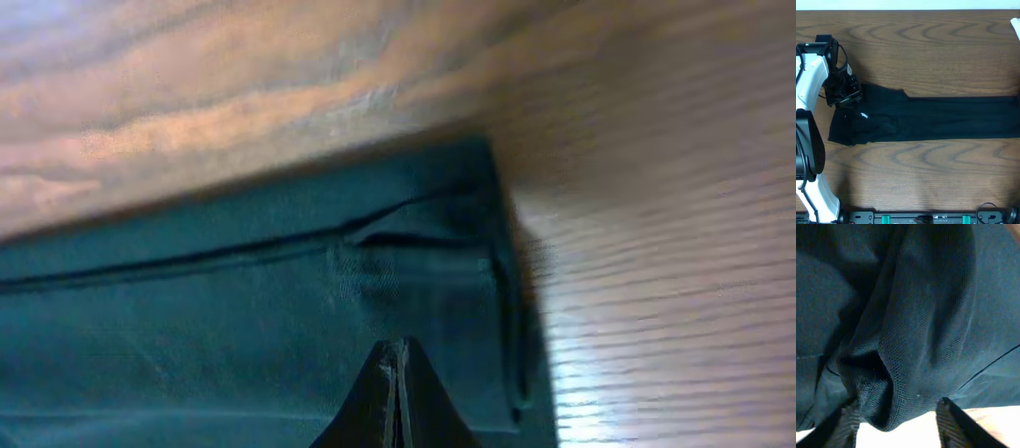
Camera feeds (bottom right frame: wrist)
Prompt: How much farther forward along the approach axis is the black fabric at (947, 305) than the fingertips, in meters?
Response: 0.033

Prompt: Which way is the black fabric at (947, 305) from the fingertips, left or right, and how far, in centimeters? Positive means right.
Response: 2.7

